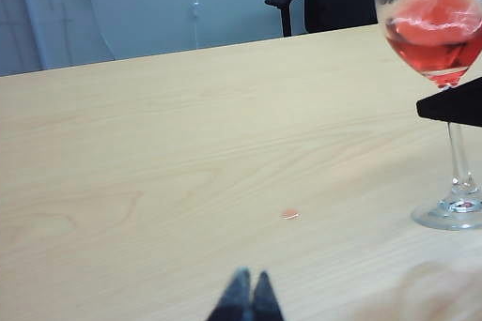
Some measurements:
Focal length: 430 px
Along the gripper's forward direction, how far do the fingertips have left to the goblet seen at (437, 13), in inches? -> 7.3
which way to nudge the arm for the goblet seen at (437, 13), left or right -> right
